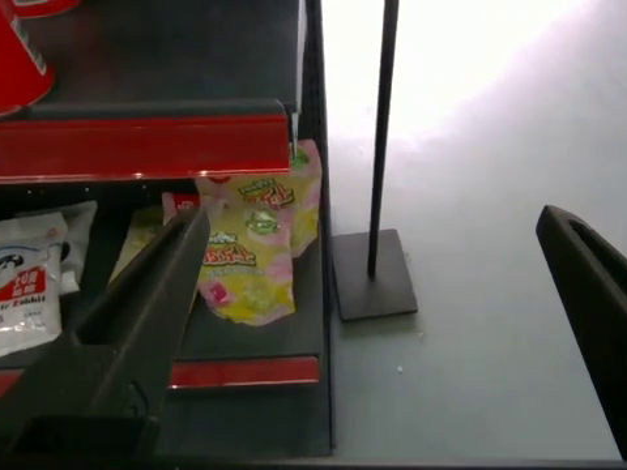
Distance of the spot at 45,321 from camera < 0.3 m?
No

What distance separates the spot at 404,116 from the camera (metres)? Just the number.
1.628

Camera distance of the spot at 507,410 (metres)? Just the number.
1.062

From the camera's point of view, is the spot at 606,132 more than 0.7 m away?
Yes

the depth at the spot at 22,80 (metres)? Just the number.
0.279

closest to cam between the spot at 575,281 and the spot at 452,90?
spot at 575,281

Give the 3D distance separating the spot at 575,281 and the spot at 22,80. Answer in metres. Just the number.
0.322

